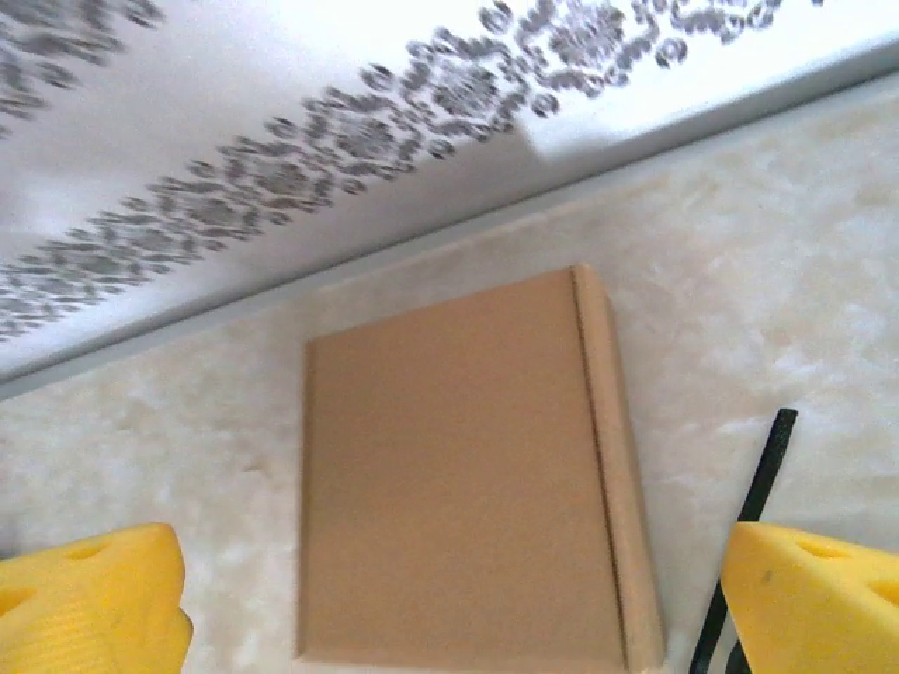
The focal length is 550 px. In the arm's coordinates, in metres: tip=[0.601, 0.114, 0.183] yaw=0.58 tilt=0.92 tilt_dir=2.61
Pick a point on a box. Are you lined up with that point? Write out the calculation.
Box: at (457, 478)
Spot straight below the gripper: (626, 545)
Error right in the image ≈ -0.066 m
Error up in the image ≈ 0.027 m
Image right, in the arm's axes = (cos(yaw), sin(yaw)) = (cos(0.58), sin(0.58)) = (0.836, 0.548)
Image up, in the arm's axes = (-sin(yaw), cos(yaw)) = (-0.548, 0.836)
Move = error right × image right + error up × image up = -0.066 × (0.836, 0.548) + 0.027 × (-0.548, 0.836) = (-0.070, -0.014) m
Goal = tip + move = (0.601, 0.114) + (-0.070, -0.014) = (0.531, 0.100) m
Length of the move = √((-0.070)² + (-0.014)²) = 0.071 m
Lined up (within 0.02 m)? 0.071 ≥ 0.02, so no
